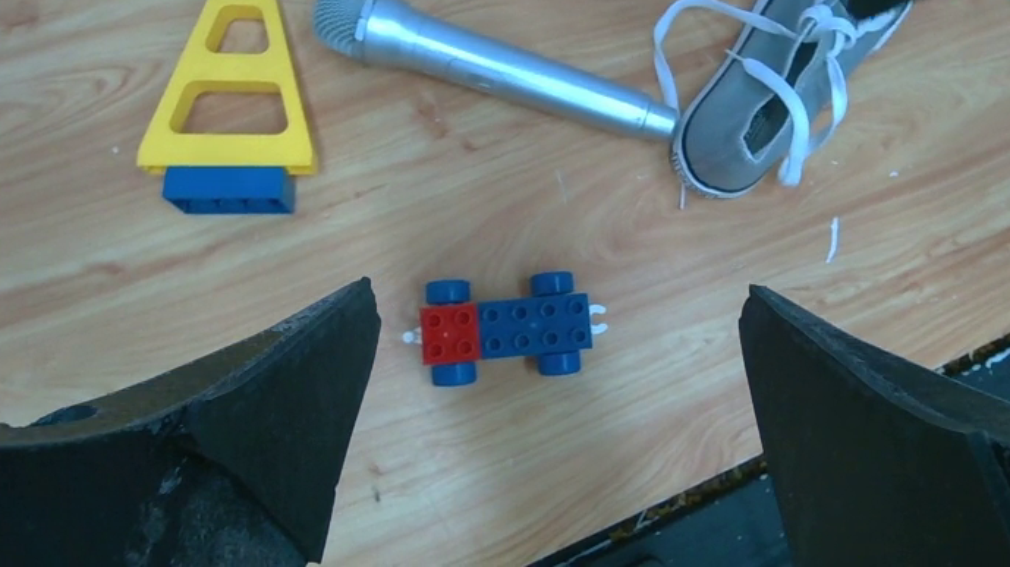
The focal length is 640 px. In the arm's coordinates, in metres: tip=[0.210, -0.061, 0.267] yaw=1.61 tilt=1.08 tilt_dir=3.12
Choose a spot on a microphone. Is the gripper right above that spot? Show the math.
Microphone: pixel (364, 21)
Spot straight below the gripper: (511, 322)
Offset right in the picture ≈ -0.091 m
Offset up in the picture ≈ 0.173 m
Picture right, in the arm's axes = (cos(yaw), sin(yaw)) = (cos(1.61), sin(1.61)) = (-0.039, 0.999)
Picture up, in the arm's axes = (-sin(yaw), cos(yaw)) = (-0.999, -0.039)
Move = offset right · picture right + offset up · picture up = -0.091 · (-0.039, 0.999) + 0.173 · (-0.999, -0.039) = (-0.169, -0.098) m
Target = tip + move = (0.210, -0.061) + (-0.169, -0.098) = (0.041, -0.159) m
Length of the move = √((-0.169)² + (-0.098)²) = 0.195 m
Lined up (within 0.02 m)? 0.195 ≥ 0.02, so no
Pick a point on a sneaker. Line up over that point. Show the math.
Sneaker: pixel (801, 47)
Spot straight below the gripper: (511, 322)
Offset right in the picture ≈ 0.174 m
Offset up in the picture ≈ 0.170 m
Picture right, in the arm's axes = (cos(yaw), sin(yaw)) = (cos(1.61), sin(1.61)) = (-0.039, 0.999)
Picture up, in the arm's axes = (-sin(yaw), cos(yaw)) = (-0.999, -0.039)
Move = offset right · picture right + offset up · picture up = 0.174 · (-0.039, 0.999) + 0.170 · (-0.999, -0.039) = (-0.177, 0.167) m
Target = tip + move = (0.210, -0.061) + (-0.177, 0.167) = (0.033, 0.106) m
Length of the move = √((-0.177)² + 0.167²) = 0.243 m
Already lined up (within 0.02 m)? 0.243 ≥ 0.02, so no
